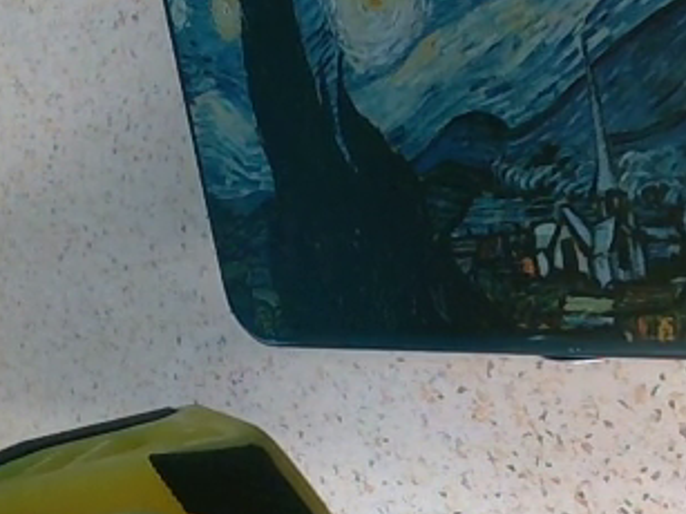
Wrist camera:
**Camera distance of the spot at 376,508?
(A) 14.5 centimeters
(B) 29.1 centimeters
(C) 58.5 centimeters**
(B)

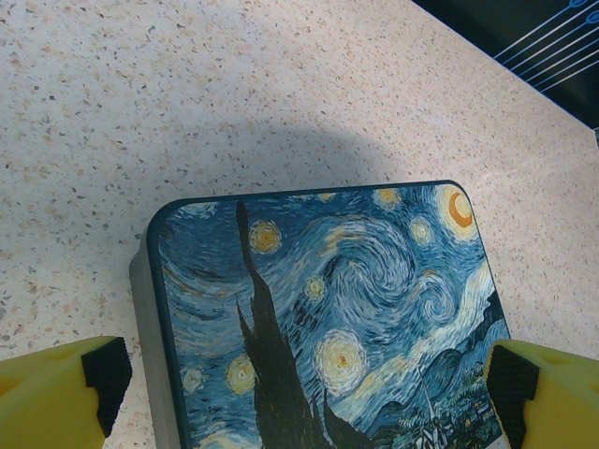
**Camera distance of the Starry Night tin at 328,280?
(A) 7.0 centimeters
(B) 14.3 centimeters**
(B)

